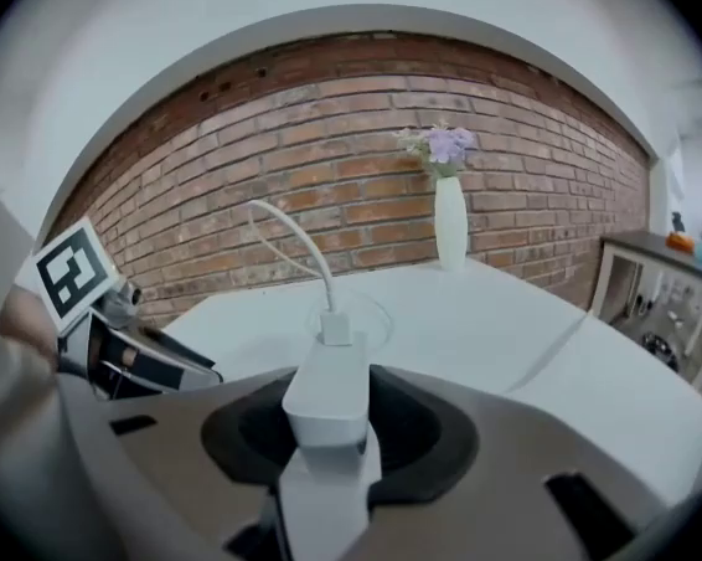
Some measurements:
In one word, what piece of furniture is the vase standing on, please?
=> Table
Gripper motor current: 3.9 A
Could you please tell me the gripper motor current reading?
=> 3.9 A
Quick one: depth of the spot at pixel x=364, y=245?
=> Looks like 50.1cm.
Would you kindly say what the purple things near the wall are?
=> Flowers
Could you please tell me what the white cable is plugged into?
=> The white block-shaped adapter
